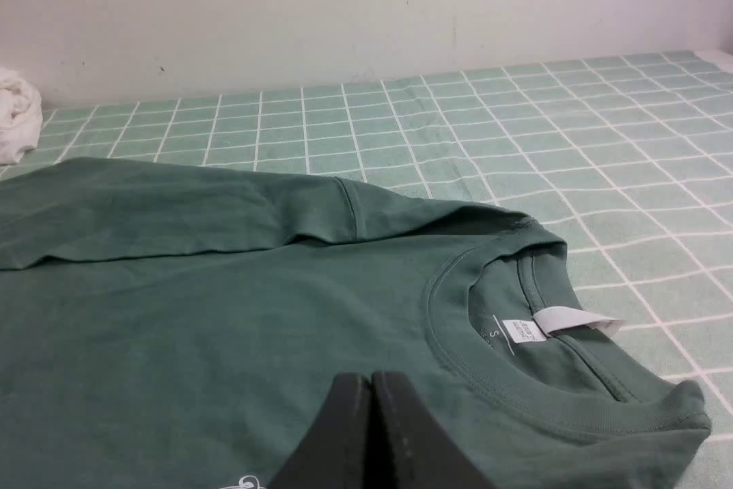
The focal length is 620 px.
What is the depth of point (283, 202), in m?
0.479
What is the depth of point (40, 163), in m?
0.603
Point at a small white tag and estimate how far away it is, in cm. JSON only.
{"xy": [557, 316], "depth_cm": 35.5}
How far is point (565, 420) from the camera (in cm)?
29.9
